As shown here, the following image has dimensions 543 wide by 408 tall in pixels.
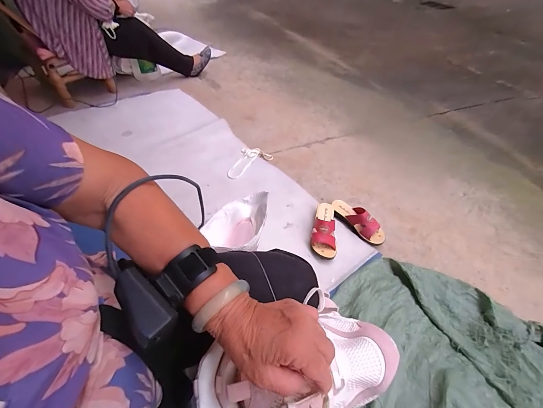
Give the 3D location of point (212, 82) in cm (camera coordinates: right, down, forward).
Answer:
(-38.6, -79.6, 171.6)

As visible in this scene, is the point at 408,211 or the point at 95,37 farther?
the point at 95,37

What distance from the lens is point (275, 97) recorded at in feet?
5.382

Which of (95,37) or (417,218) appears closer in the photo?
(417,218)

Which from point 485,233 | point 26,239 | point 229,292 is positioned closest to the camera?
point 26,239

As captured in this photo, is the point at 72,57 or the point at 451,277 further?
the point at 72,57

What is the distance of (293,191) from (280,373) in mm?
830

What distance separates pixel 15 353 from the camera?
0.163 metres

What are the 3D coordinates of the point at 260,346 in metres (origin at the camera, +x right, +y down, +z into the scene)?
(-0.009, 0.123, 0.224)

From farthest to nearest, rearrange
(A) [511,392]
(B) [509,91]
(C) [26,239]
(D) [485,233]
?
(B) [509,91]
(D) [485,233]
(A) [511,392]
(C) [26,239]

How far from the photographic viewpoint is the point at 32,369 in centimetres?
16.9

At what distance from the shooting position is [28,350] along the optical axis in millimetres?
169

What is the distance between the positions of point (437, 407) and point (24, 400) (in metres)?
0.789

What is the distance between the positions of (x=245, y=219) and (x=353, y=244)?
1.664 ft

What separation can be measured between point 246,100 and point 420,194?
111.0cm

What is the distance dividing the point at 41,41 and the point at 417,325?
1927 mm

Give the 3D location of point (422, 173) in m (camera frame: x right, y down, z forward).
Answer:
(0.740, -0.147, 1.265)

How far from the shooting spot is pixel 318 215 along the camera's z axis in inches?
38.53

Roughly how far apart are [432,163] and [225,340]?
1.432 metres

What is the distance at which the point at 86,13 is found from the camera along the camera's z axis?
4.012 ft

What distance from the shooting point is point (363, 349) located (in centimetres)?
29.4

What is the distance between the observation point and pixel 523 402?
24.11 inches

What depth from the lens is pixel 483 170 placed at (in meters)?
1.267
